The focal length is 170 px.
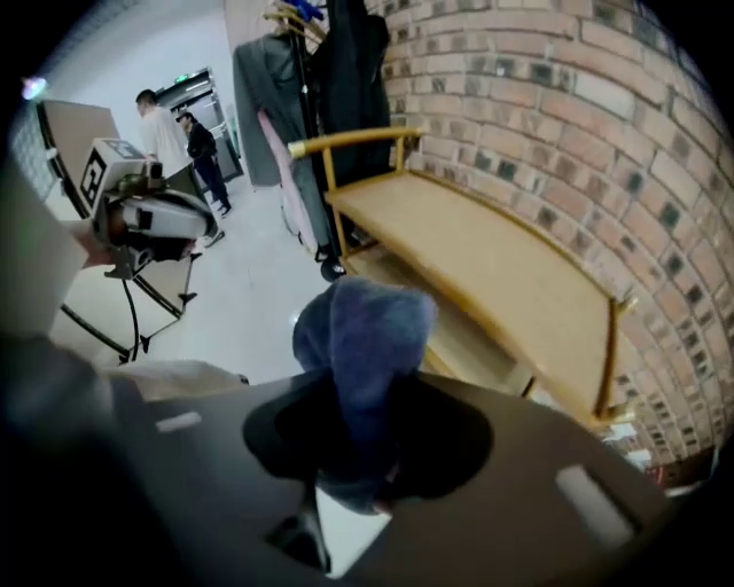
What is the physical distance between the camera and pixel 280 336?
0.942m

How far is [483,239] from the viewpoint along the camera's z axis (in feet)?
0.892

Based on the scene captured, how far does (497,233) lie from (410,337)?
33.1 centimetres

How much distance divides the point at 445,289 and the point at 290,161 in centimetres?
76.4

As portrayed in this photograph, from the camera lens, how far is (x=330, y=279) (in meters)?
1.120

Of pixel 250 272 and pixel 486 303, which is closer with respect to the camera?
pixel 486 303

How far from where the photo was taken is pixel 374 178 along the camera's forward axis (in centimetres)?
43.7

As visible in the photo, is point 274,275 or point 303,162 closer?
point 303,162

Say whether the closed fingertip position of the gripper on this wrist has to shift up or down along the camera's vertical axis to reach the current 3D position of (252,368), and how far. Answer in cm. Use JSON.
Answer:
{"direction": "down", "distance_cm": 40.4}

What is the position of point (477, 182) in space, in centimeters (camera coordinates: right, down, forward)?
(29.2, -28.8, 37.8)

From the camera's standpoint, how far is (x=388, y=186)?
41.9cm

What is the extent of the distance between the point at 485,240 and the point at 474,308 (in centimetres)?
15.7

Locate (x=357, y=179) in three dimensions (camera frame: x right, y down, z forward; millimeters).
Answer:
(-47, -419, 591)

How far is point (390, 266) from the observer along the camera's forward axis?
53.4 centimetres

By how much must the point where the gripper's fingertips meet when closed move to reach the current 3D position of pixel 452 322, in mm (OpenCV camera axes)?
(213, 30, 296)

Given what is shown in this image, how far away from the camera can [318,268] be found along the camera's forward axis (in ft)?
4.033

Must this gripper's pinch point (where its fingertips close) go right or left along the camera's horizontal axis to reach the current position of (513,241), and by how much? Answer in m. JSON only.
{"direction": "right", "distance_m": 0.280}

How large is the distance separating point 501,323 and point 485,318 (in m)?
0.020

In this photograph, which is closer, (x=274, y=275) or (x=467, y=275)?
(x=467, y=275)

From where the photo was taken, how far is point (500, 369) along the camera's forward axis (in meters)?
0.320

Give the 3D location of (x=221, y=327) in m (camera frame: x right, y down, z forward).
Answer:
(-1.051, 0.270, 0.998)

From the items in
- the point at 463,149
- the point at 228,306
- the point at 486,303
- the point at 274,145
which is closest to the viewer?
the point at 486,303

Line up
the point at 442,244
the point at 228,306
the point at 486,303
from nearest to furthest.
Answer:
the point at 486,303
the point at 442,244
the point at 228,306

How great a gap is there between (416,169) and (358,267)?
1.299ft

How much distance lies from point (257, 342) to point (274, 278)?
19.67 inches

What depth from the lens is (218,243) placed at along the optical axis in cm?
161.1

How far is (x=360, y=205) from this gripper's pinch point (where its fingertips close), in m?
0.344
